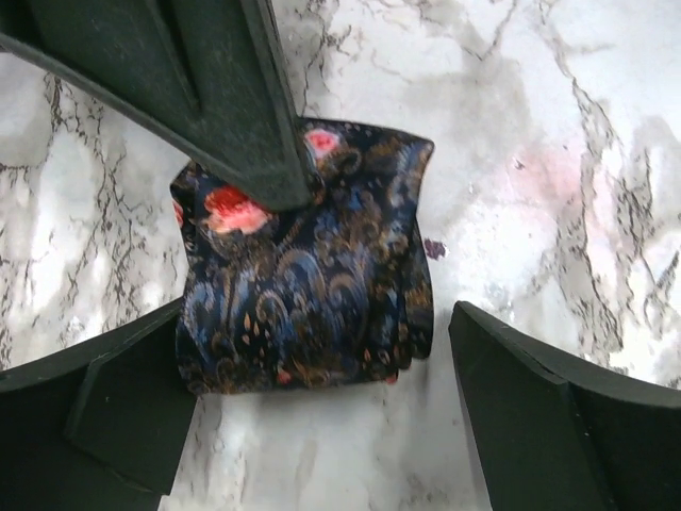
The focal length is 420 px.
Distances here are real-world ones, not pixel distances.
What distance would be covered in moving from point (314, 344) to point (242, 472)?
0.227ft

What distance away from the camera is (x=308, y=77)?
0.589 feet

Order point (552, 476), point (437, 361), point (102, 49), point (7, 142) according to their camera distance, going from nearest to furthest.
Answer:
point (552, 476) → point (102, 49) → point (437, 361) → point (7, 142)

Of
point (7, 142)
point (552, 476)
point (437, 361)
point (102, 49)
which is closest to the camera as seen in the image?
point (552, 476)

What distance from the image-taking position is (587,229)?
0.16 m

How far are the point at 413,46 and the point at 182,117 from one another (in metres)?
0.12

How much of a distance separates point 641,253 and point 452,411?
0.310 ft

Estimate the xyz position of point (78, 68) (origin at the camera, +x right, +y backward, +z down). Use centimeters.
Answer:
(-6.6, -10.3, -4.8)

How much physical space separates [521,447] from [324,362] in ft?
0.16

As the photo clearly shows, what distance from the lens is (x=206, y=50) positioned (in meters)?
0.10

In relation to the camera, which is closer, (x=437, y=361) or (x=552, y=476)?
(x=552, y=476)

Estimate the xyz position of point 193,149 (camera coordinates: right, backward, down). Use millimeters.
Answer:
(-40, -111, -30)

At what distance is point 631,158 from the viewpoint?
0.17m

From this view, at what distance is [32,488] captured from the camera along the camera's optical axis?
2.72 inches

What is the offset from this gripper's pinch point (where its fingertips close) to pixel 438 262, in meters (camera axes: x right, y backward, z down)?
(0.043, -0.010, -0.018)

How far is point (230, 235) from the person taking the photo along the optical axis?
0.11 m

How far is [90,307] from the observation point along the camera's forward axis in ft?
0.52

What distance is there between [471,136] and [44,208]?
0.18 m

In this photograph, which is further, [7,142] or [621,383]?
[7,142]

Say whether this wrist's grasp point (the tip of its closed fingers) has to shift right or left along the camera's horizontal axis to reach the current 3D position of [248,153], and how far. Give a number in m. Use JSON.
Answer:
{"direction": "left", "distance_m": 0.019}

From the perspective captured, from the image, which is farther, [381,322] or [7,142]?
[7,142]

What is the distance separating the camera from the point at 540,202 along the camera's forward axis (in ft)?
0.54

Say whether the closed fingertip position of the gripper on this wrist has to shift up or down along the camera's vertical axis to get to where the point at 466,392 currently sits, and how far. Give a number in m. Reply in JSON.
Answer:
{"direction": "down", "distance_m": 0.022}

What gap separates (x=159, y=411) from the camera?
10.8 cm

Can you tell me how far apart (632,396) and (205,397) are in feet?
0.42

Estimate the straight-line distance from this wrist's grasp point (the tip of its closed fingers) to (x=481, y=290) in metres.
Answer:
0.06

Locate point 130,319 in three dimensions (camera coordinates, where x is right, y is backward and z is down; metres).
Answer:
(-0.080, -0.156, 0.022)
